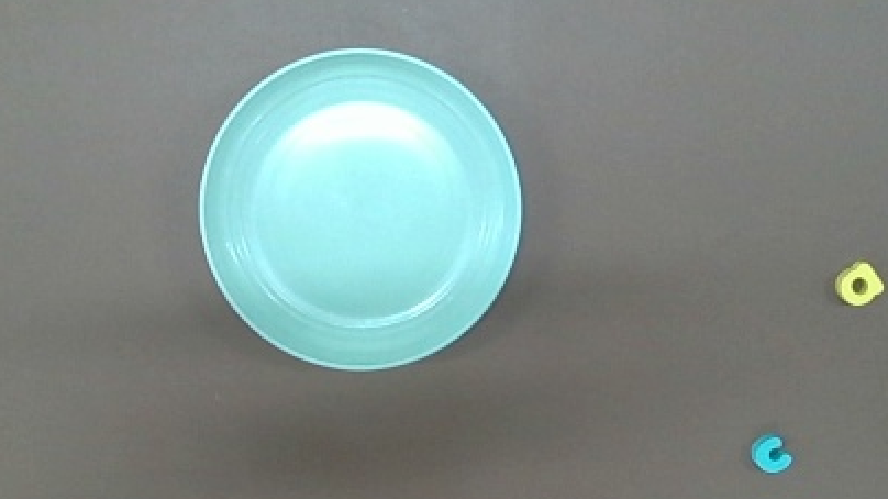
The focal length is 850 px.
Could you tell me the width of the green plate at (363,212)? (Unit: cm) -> 19.8 cm.
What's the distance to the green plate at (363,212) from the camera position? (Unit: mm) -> 541 mm.
